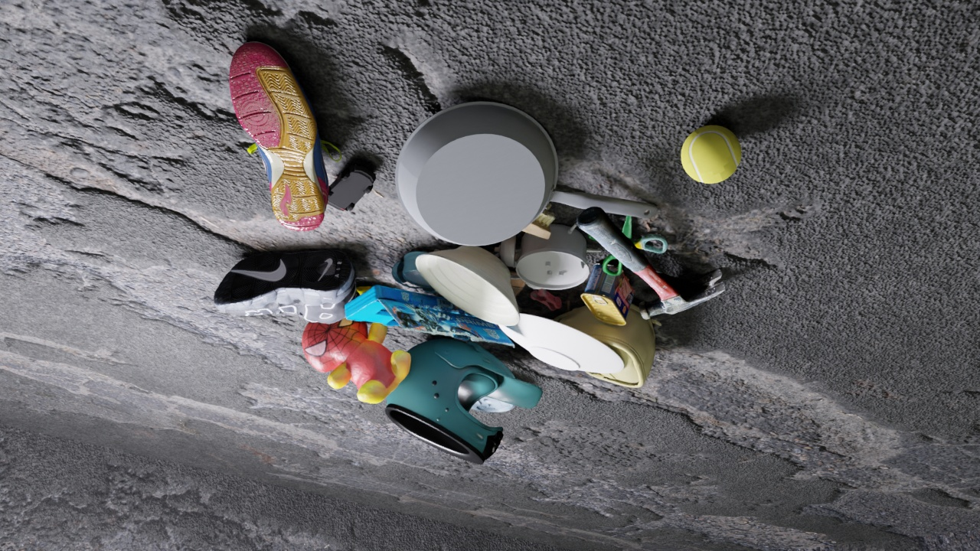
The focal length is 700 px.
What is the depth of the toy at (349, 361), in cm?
128.1
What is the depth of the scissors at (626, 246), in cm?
100.2
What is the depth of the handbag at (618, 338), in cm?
124.5
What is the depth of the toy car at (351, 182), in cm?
94.7
